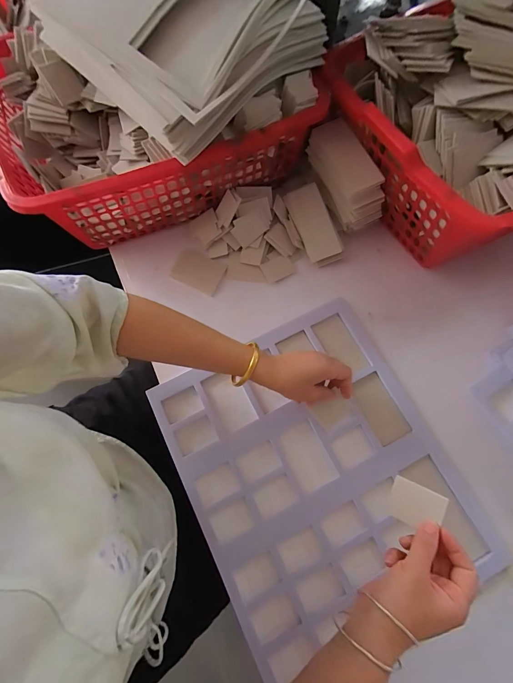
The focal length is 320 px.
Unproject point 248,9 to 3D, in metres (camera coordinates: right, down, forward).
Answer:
(-0.009, -0.398, 0.379)

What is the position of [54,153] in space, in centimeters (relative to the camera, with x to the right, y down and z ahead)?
(-33.4, -31.0, 52.2)

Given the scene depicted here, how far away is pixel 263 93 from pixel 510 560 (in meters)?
0.702

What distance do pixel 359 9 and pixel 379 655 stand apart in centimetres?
106.1

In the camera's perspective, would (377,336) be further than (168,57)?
Yes

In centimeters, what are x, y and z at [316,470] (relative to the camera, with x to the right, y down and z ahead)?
(8.4, 18.2, 44.7)

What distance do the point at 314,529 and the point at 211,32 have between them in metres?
0.633

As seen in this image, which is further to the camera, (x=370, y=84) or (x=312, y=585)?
(x=370, y=84)

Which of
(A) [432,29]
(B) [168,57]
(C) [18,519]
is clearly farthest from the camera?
(A) [432,29]

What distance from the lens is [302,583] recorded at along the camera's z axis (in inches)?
16.18

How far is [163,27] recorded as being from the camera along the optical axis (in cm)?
38.2

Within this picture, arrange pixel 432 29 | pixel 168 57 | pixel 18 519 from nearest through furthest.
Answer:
pixel 18 519, pixel 168 57, pixel 432 29

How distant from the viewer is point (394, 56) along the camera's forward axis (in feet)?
1.446

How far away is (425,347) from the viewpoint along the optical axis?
484 mm

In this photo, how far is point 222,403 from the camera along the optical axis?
47.9 cm

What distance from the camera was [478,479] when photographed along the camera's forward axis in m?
0.444

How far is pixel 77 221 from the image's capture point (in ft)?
1.543

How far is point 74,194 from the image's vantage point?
1.327ft

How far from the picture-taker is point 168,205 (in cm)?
51.2

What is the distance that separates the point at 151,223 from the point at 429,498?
55.4cm

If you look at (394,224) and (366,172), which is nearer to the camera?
(366,172)

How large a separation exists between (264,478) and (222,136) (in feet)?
1.557

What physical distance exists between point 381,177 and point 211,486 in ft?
1.692
